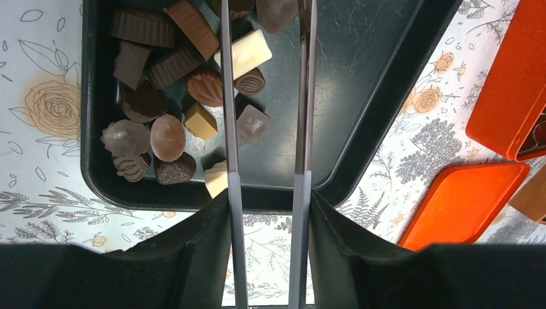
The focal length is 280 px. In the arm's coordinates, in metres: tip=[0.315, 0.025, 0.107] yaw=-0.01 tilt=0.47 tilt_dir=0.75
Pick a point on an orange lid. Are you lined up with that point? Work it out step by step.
Orange lid: pixel (472, 189)
Where the gripper would land: (270, 192)
Error right in the picture ≈ 0.348 m
Error up in the picture ≈ -0.159 m
Picture right, in the arm's axes = (cos(yaw), sin(yaw)) = (cos(-0.01), sin(-0.01)) = (1.000, -0.010)
Picture up, in the arm's axes = (-sin(yaw), cos(yaw)) = (0.010, 1.000)
Move = error right × picture right + error up × picture up = 0.348 × (1.000, -0.010) + (-0.159) × (0.010, 1.000) = (0.346, -0.162) m
New position = tip + move = (0.315, 0.025) + (0.346, -0.162) = (0.661, -0.137) m
Distance to move = √(0.346² + (-0.162)²) = 0.382 m
Lined up (within 0.02 m)? 0.382 ≥ 0.02, so no
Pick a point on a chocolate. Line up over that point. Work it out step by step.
Chocolate: pixel (141, 27)
Where the gripper would land: (270, 192)
Error right in the picture ≈ -0.051 m
Error up in the picture ≈ 0.075 m
Picture right, in the arm's axes = (cos(yaw), sin(yaw)) = (cos(-0.01), sin(-0.01)) = (1.000, -0.010)
Picture up, in the arm's axes = (-sin(yaw), cos(yaw)) = (0.010, 1.000)
Move = error right × picture right + error up × picture up = -0.051 × (1.000, -0.010) + 0.075 × (0.010, 1.000) = (-0.050, 0.076) m
New position = tip + move = (0.315, 0.025) + (-0.050, 0.076) = (0.265, 0.101) m
Distance to move = √((-0.050)² + 0.076²) = 0.091 m
Already lined up (within 0.02 m)? 0.091 ≥ 0.02, so no
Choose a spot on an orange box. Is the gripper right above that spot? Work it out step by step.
Orange box: pixel (510, 105)
Where the gripper would land: (270, 192)
Error right in the picture ≈ 0.279 m
Error up in the picture ≈ -0.007 m (measured parallel to the ground, though from here the point appears above the landing spot)
Picture right, in the arm's axes = (cos(yaw), sin(yaw)) = (cos(-0.01), sin(-0.01)) = (1.000, -0.010)
Picture up, in the arm's axes = (-sin(yaw), cos(yaw)) = (0.010, 1.000)
Move = error right × picture right + error up × picture up = 0.279 × (1.000, -0.010) + (-0.007) × (0.010, 1.000) = (0.279, -0.010) m
New position = tip + move = (0.315, 0.025) + (0.279, -0.010) = (0.594, 0.015) m
Distance to move = √(0.279² + (-0.010)²) = 0.279 m
Lined up (within 0.02 m)? 0.279 ≥ 0.02, so no
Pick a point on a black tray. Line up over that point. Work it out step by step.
Black tray: pixel (380, 35)
Where the gripper would land: (270, 192)
Error right in the picture ≈ 0.129 m
Error up in the picture ≈ 0.061 m
Picture right, in the arm's axes = (cos(yaw), sin(yaw)) = (cos(-0.01), sin(-0.01)) = (1.000, -0.010)
Picture up, in the arm's axes = (-sin(yaw), cos(yaw)) = (0.010, 1.000)
Move = error right × picture right + error up × picture up = 0.129 × (1.000, -0.010) + 0.061 × (0.010, 1.000) = (0.130, 0.060) m
New position = tip + move = (0.315, 0.025) + (0.130, 0.060) = (0.445, 0.085) m
Distance to move = √(0.130² + 0.060²) = 0.143 m
Already lined up (within 0.02 m)? 0.143 ≥ 0.02, so no
